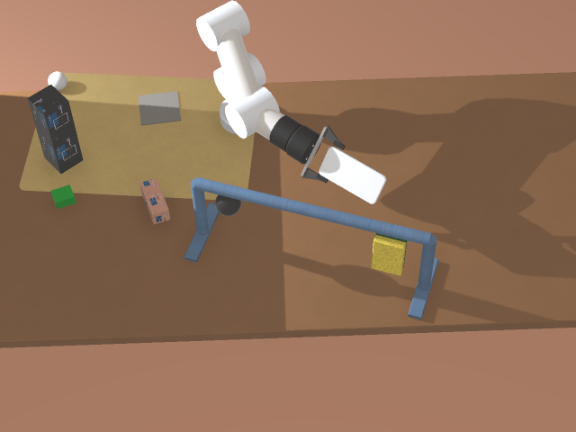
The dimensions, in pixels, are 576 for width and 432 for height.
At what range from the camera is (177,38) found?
390.6 centimetres

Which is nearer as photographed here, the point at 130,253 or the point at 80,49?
the point at 130,253

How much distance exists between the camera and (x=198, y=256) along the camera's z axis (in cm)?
253.2

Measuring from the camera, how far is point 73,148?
2664 mm

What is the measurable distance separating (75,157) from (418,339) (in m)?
1.098

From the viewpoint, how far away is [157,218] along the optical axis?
8.482 ft

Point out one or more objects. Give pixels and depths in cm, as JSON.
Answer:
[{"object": "ball", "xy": [58, 80], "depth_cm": 282.3}, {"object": "phone", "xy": [352, 175], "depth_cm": 246.7}]

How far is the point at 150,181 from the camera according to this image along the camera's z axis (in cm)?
262.4

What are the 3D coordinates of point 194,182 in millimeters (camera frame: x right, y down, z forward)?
(-199, -72, 2439)

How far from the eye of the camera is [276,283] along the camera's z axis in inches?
98.31

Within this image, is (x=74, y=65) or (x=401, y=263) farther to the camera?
(x=74, y=65)

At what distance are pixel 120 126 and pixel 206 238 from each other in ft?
1.361

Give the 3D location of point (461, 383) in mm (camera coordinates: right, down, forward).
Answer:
(468, 453, 3082)

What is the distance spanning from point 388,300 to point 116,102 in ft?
2.861

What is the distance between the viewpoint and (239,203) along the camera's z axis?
244.5cm

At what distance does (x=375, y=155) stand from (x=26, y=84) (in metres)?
1.547

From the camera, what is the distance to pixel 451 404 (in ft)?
9.989

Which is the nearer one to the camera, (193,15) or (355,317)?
(355,317)
